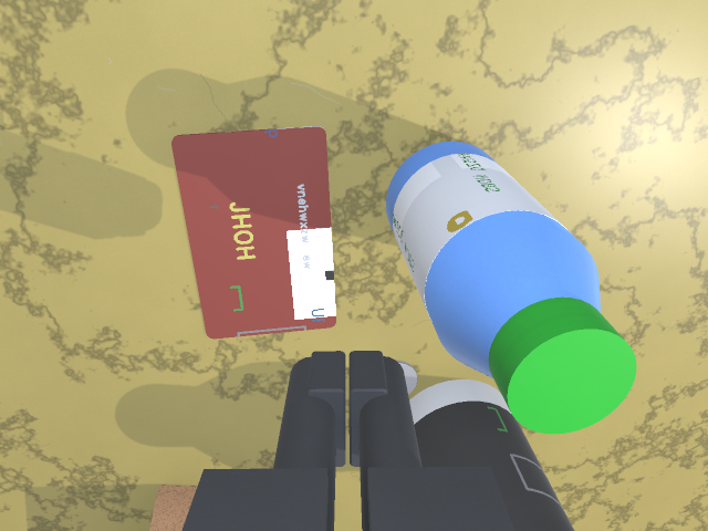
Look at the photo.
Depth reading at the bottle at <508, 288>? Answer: ~0.142 m.
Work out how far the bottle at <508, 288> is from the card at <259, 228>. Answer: ~0.111 m.
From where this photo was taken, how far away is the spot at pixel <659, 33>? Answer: ~0.208 m.
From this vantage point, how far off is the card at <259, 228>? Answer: ~0.223 m.
